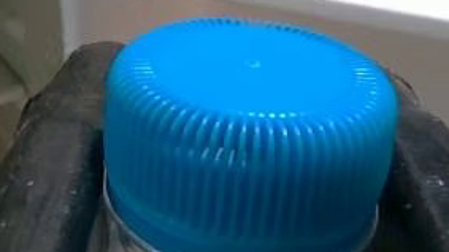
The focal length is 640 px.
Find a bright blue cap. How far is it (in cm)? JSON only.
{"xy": [248, 133], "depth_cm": 5.7}
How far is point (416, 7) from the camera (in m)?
0.180
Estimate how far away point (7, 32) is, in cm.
48.0
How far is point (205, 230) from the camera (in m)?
0.059
